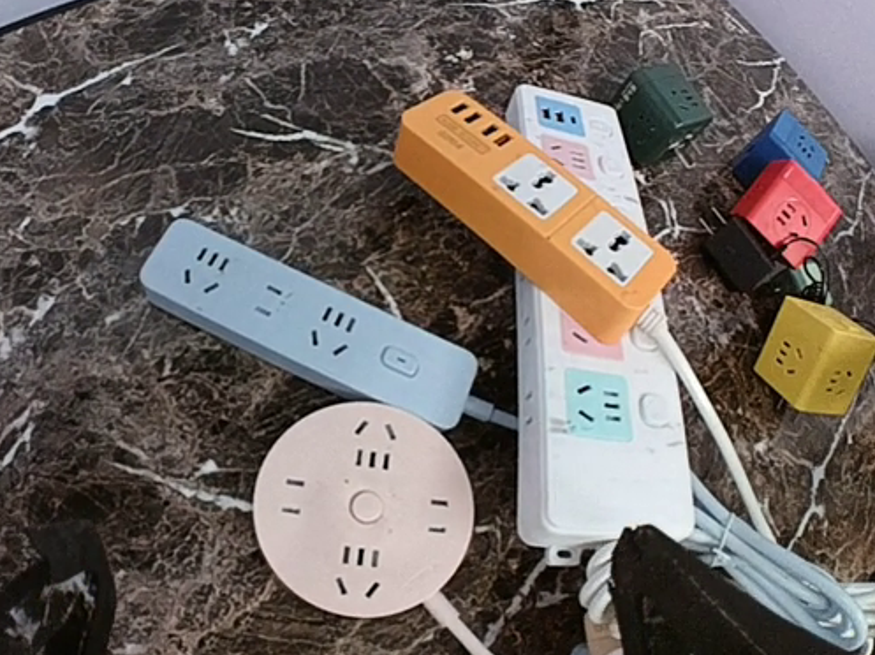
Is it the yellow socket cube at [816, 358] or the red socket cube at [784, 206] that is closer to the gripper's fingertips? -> the yellow socket cube
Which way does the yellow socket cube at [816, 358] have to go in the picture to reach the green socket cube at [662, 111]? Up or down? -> up
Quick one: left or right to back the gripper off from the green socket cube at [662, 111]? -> left
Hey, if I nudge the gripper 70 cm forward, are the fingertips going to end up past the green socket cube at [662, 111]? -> yes
